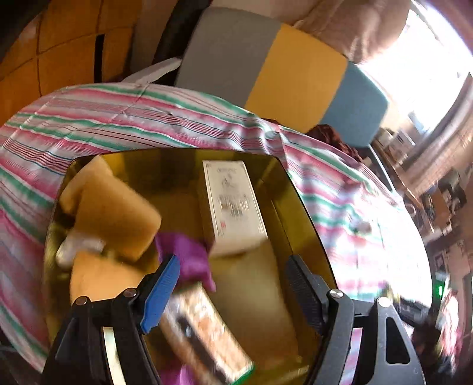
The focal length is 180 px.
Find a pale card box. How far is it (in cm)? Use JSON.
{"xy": [233, 207], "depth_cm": 16.6}
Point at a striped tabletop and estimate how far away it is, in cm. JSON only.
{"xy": [118, 118], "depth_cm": 25.5}
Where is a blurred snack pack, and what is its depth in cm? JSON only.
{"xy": [207, 332], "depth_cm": 11.9}
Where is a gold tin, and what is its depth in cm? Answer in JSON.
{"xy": [286, 207], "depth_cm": 21.8}
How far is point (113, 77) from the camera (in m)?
0.707
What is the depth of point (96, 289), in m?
0.093
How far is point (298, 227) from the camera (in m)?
0.201
